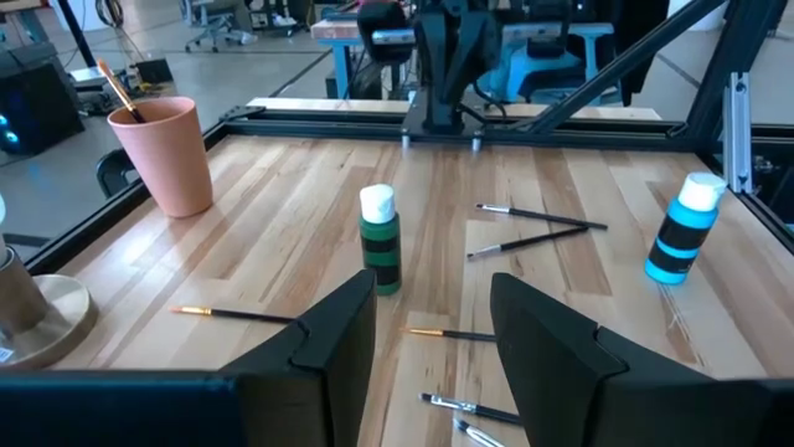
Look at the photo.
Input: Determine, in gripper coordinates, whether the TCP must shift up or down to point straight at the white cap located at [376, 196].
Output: Move the gripper down.
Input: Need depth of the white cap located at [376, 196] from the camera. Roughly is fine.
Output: I'd say 31 cm.
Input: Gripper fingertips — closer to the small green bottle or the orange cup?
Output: The small green bottle is closer.
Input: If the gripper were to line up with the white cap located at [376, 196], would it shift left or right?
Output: Left, no doubt.
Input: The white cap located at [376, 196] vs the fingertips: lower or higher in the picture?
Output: The white cap located at [376, 196] is higher in the picture.
